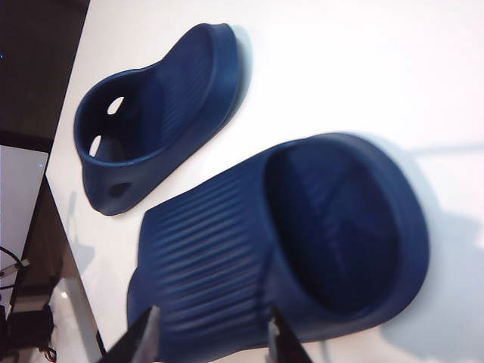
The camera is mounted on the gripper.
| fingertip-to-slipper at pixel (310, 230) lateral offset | Right 0.041 metres |
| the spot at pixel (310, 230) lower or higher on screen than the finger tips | Higher |
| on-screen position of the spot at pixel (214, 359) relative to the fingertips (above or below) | Below |
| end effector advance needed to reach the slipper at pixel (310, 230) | 0.081 metres |
